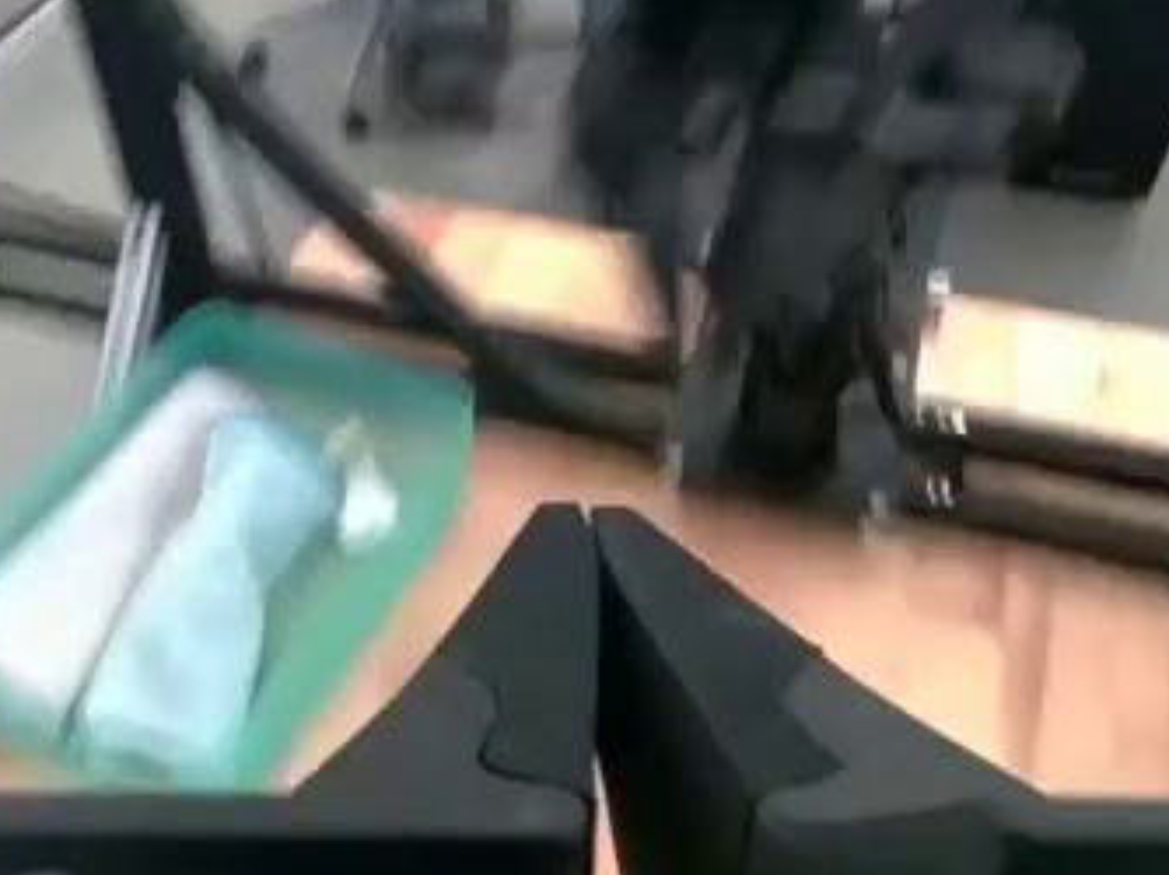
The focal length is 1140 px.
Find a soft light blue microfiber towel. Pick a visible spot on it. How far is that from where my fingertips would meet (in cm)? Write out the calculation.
Where the fingertips would meet: at (567, 588), depth ≈ 10.9 cm
Soft light blue microfiber towel: at (173, 677), depth ≈ 50.7 cm
Ahead = object depth - fingertip depth = 50.7 - 10.9 = 39.8 cm
Right of the fingertips ≈ -13.8 cm
Down from the fingertips ≈ 10.7 cm
Distance = √(ahead² + right² + down²) = √(39.8² + (-13.8)² + 10.7²) = 43.5 cm
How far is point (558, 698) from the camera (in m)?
0.07
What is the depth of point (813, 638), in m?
0.56
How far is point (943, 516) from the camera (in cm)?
60.1
